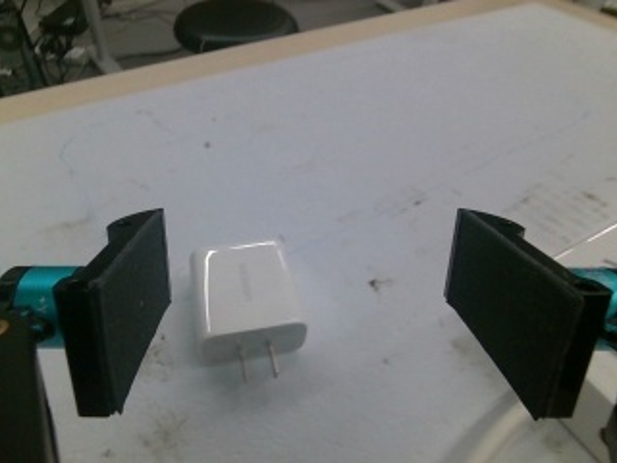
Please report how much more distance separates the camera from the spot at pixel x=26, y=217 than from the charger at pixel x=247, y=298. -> About 1.9 in.
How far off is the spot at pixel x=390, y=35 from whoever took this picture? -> About 17.9 in.
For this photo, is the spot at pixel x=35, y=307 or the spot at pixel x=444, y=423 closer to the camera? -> The spot at pixel x=35, y=307.
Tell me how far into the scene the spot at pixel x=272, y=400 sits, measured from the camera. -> About 7.0 in.
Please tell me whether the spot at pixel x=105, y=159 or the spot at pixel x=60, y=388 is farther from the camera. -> The spot at pixel x=105, y=159.
